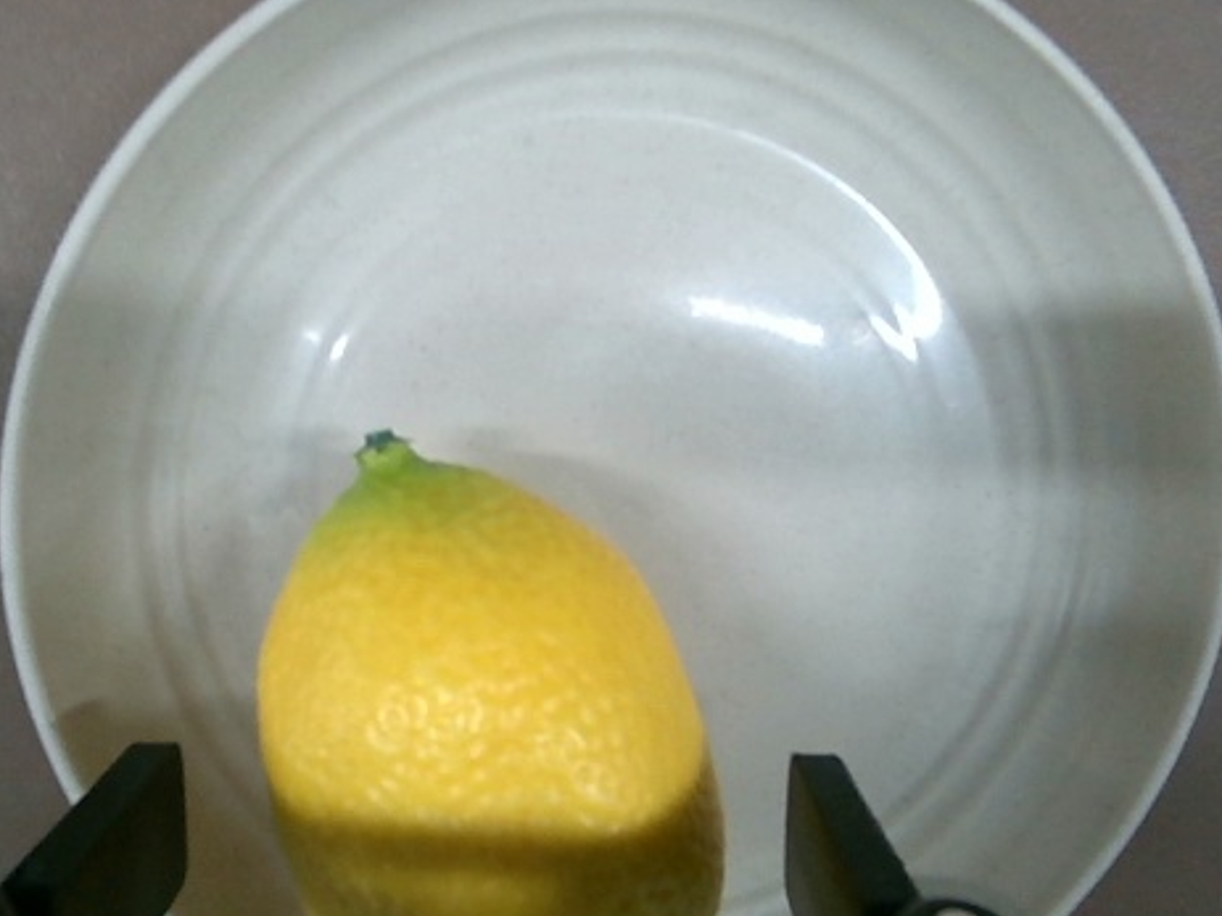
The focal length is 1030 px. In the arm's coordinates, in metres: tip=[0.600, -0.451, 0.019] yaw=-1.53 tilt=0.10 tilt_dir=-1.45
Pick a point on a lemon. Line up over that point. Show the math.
Lemon: at (486, 761)
Spot straight below the gripper: (487, 802)
Error right in the picture ≈ -0.001 m
Error up in the picture ≈ 0.023 m
Picture right, in the arm's axes = (cos(yaw), sin(yaw)) = (cos(-1.53), sin(-1.53)) = (0.041, -0.999)
Picture up, in the arm's axes = (-sin(yaw), cos(yaw)) = (0.999, 0.041)
Move = error right × picture right + error up × picture up = -0.001 × (0.041, -0.999) + 0.023 × (0.999, 0.041) = (0.023, 0.002) m
New position = tip + move = (0.600, -0.451) + (0.023, 0.002) = (0.623, -0.449) m
Length of the move = √(0.023² + 0.002²) = 0.023 m
Lined up already (within 0.02 m)? 0.023 ≥ 0.02, so no
